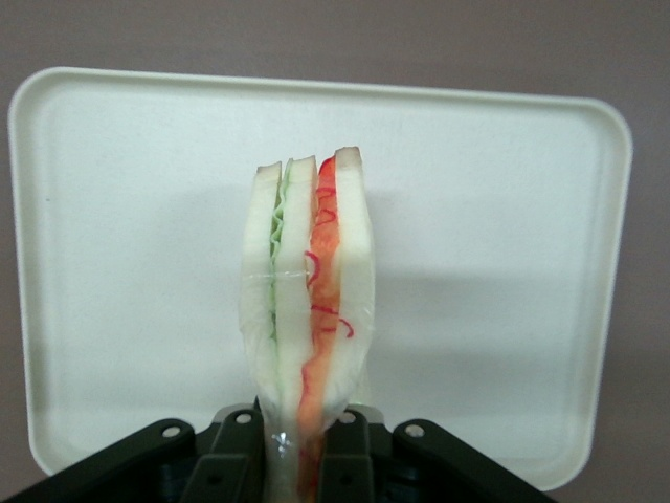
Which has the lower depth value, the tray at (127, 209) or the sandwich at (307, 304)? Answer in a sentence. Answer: Of the two, the tray at (127, 209) and the sandwich at (307, 304), the one nearest the camera is the sandwich.
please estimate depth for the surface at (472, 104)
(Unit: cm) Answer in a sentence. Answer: From the look of it, the surface at (472, 104) is 25.7 centimetres from the camera.
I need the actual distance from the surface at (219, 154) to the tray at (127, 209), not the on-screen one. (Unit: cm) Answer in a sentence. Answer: The surface at (219, 154) and the tray at (127, 209) sit about 6.8 centimetres from each other.
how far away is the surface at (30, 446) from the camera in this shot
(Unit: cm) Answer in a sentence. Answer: The camera's distance to the surface at (30, 446) comes out to 27.5 centimetres.
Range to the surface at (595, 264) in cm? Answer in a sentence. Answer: From where the picture was taken, the surface at (595, 264) is about 27.4 centimetres away.
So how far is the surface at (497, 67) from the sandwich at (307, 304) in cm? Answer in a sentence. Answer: The surface at (497, 67) and the sandwich at (307, 304) sit about 21.3 centimetres from each other.
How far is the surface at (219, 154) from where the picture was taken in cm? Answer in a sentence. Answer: The surface at (219, 154) has a depth from the camera of 25.4 centimetres.
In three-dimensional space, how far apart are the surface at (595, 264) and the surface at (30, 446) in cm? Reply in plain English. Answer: Straight-line distance, the surface at (595, 264) to the surface at (30, 446): 40.3 centimetres.
